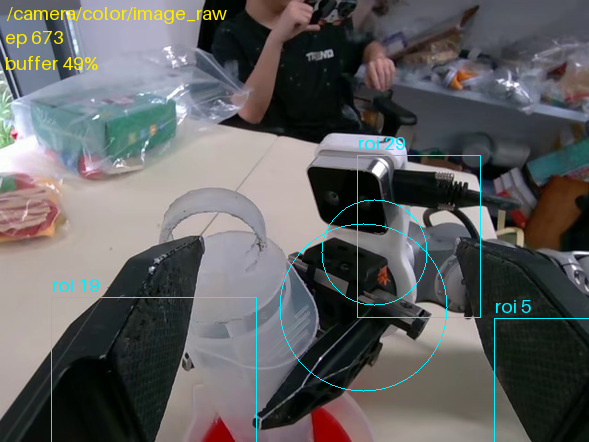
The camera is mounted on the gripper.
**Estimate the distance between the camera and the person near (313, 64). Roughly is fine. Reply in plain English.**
The range from the camera to the person near (313, 64) is 104cm.

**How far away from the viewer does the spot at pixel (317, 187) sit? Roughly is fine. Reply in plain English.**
The camera is separated from the spot at pixel (317, 187) by 19cm.

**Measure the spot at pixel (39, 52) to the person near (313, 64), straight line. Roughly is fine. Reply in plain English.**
Straight-line distance, the spot at pixel (39, 52) to the person near (313, 64): 68cm.

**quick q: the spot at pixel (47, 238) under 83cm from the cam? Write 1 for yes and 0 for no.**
1

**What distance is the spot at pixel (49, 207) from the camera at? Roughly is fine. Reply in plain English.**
The camera sees the spot at pixel (49, 207) at a depth of 40cm.

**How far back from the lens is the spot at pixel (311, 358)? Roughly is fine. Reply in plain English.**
From where the picture was taken, the spot at pixel (311, 358) is about 14cm away.

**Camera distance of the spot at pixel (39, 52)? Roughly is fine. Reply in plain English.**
In camera coordinates, the spot at pixel (39, 52) has a depth of 80cm.

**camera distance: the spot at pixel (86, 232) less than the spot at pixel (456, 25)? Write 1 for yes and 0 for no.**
1

